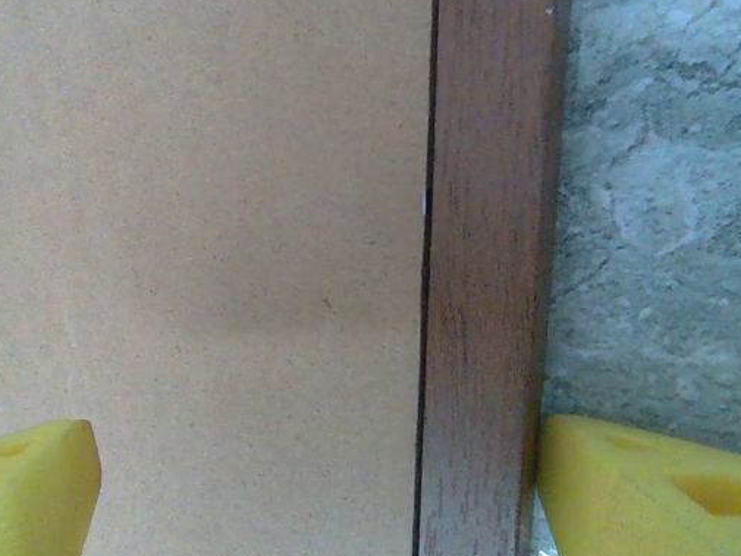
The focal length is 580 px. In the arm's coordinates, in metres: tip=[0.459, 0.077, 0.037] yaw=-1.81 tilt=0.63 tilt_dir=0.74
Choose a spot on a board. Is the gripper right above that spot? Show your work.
Board: pixel (134, 197)
Spot straight below the gripper: (362, 406)
Gap right in the picture ≈ -0.054 m
Gap up in the picture ≈ 0.039 m
Picture right, in the arm's axes = (cos(yaw), sin(yaw)) = (cos(-1.81), sin(-1.81)) = (-0.237, -0.972)
Picture up, in the arm's axes = (-sin(yaw), cos(yaw)) = (0.972, -0.237)
Move = gap right · picture right + gap up · picture up = -0.054 · (-0.237, -0.972) + 0.039 · (0.972, -0.237) = (0.051, 0.043) m
New position = tip + move = (0.459, 0.077) + (0.051, 0.043) = (0.510, 0.120) m
Distance to move = √(0.051² + 0.043²) = 0.067 m
Lined up (within 0.02 m)? 0.067 ≥ 0.02, so no
